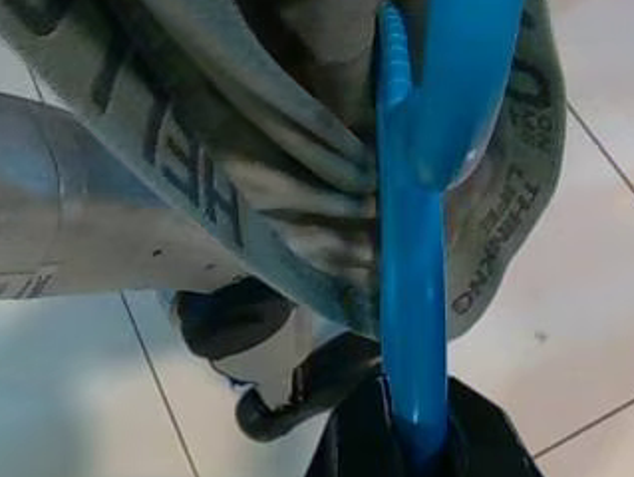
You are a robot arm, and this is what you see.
* **the spot at pixel (549, 432) vs the spot at pixel (96, 428) closest:** spot at pixel (549, 432)
* **the spot at pixel (146, 227) vs the spot at pixel (213, 452) closest:** spot at pixel (146, 227)
* **the spot at pixel (613, 185) camera range (cm):** 83.1
* **the spot at pixel (629, 213) camera distance (cm):** 81.5
* **the spot at pixel (118, 474) depth (from camera) (cm):** 86.6
